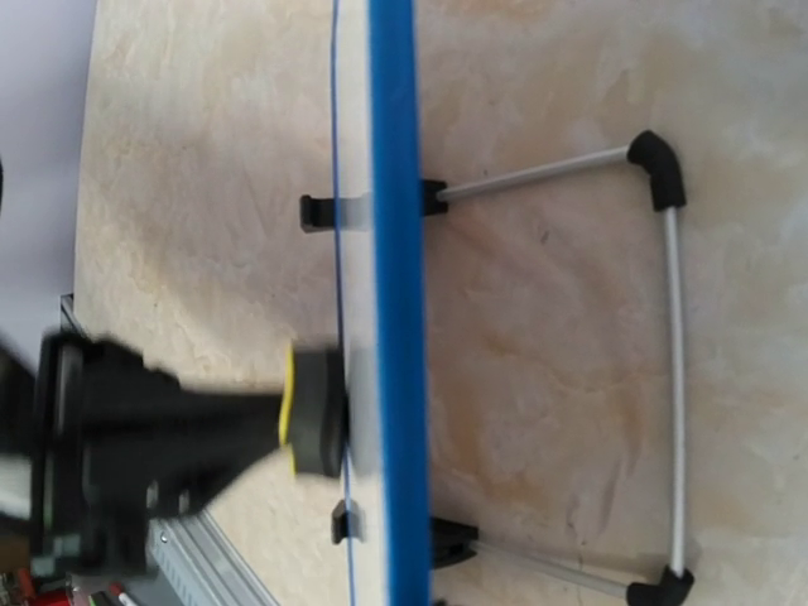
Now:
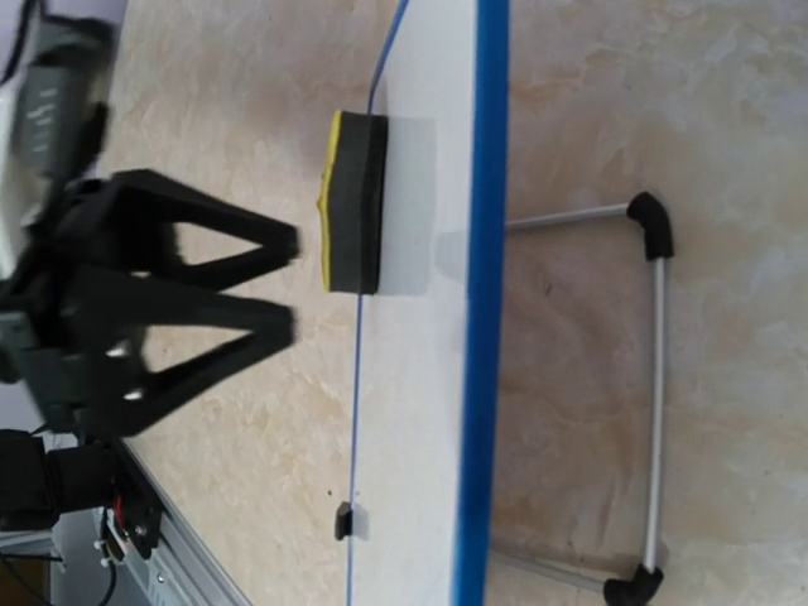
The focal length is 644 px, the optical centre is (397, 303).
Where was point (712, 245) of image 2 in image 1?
[735, 185]
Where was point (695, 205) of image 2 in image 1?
[714, 136]
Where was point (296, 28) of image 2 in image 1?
out of view
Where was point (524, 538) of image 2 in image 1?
[521, 515]
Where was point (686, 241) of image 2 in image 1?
[702, 184]
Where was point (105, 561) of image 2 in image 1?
hidden
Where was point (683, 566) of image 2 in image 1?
[696, 557]
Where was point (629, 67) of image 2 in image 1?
out of view
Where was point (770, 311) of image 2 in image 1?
[805, 266]
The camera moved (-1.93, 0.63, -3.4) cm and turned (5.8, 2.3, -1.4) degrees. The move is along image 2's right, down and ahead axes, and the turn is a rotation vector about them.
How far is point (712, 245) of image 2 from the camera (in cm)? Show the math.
In image 1: (735, 185)
Lens distortion: too large to triangulate
Estimated depth ≈ 21.7 cm
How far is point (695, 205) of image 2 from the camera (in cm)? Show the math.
In image 1: (714, 136)
Lens distortion: too large to triangulate
Estimated depth ≈ 22.1 cm
